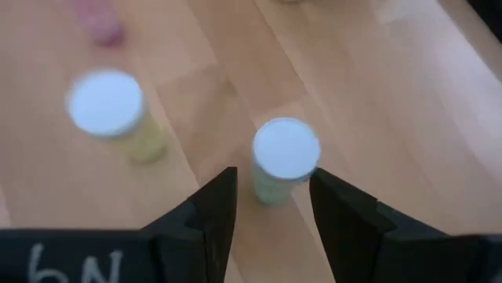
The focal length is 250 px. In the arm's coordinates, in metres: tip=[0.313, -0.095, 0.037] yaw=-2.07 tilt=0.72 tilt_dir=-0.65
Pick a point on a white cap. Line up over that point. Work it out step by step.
White cap: pixel (286, 146)
Where the gripper would land: (275, 185)
Offset right in the picture ≈ 0.002 m
Offset up in the picture ≈ 0.013 m
Picture right, in the arm's axes = (cos(yaw), sin(yaw)) = (cos(-2.07), sin(-2.07)) = (-0.479, -0.878)
Picture up, in the arm's axes = (-sin(yaw), cos(yaw)) = (0.878, -0.479)
Move = offset right · picture right + offset up · picture up = 0.002 · (-0.479, -0.878) + 0.013 · (0.878, -0.479) = (0.010, -0.008) m
Target = tip + move = (0.313, -0.095) + (0.010, -0.008) = (0.323, -0.103) m
Distance to move = √(0.010² + (-0.008)²) = 0.013 m
Lined up before the move (within 0.02 m)? 0.013 < 0.02, so yes
